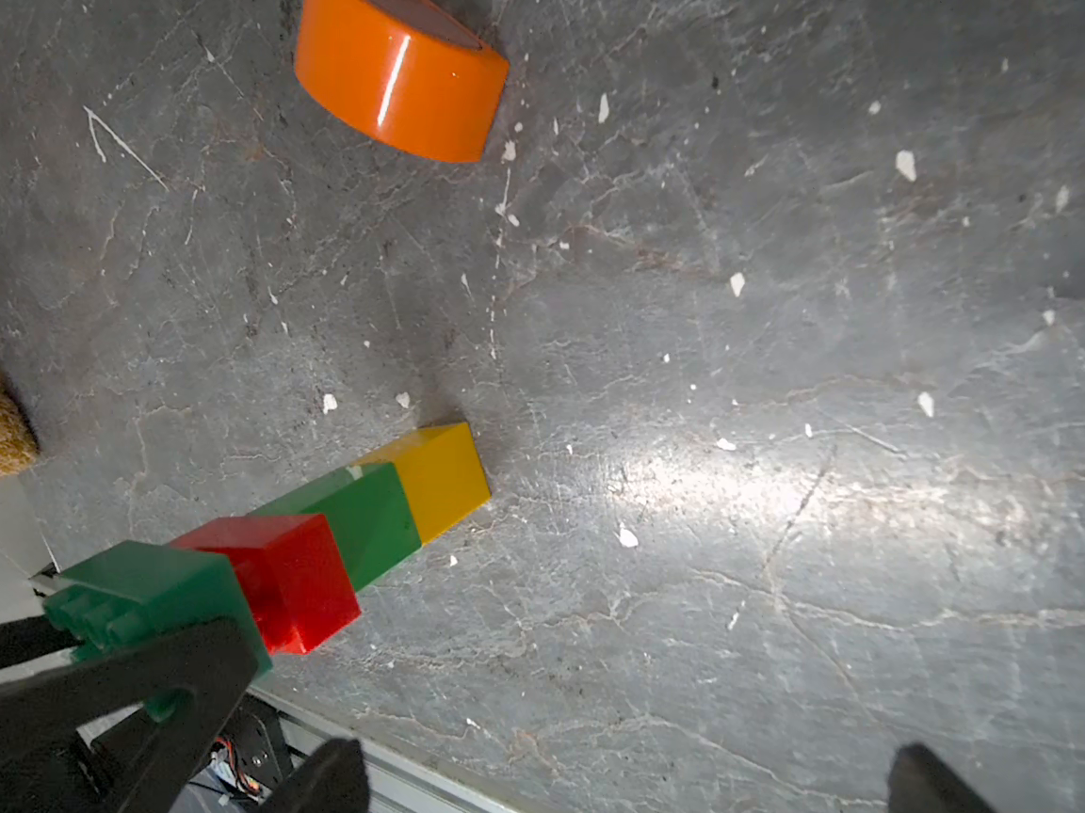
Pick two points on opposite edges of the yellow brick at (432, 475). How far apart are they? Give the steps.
Actual size ≈ 3.6 cm
Endpoints: (404, 436), (463, 516)
Size in pixels = √((463 - 404)² + (516 - 436)²) = 99 px
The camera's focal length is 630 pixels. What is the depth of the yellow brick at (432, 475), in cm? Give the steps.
Depth = focal length × actual size / size in pixels = 630 × 3.6 / 99 = 22.9 cm
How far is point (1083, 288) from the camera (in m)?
0.144
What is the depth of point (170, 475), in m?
0.405
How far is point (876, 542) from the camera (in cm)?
18.7
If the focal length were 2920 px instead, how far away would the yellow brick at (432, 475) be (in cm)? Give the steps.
Depth = focal length × actual size / size in pixels = 2920 × 3.6 / 99 = 106.2 cm
